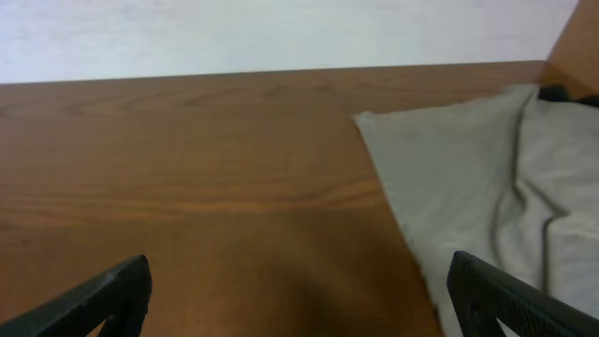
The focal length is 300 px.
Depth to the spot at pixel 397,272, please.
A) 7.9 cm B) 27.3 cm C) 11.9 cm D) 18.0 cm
B
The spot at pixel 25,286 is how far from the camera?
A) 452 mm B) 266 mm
B
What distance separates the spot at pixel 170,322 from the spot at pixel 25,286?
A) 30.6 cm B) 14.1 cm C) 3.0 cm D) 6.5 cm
B
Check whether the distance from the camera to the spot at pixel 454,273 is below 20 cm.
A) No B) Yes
B
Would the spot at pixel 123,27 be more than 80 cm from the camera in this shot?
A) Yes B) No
B
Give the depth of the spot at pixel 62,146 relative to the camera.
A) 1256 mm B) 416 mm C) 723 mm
B
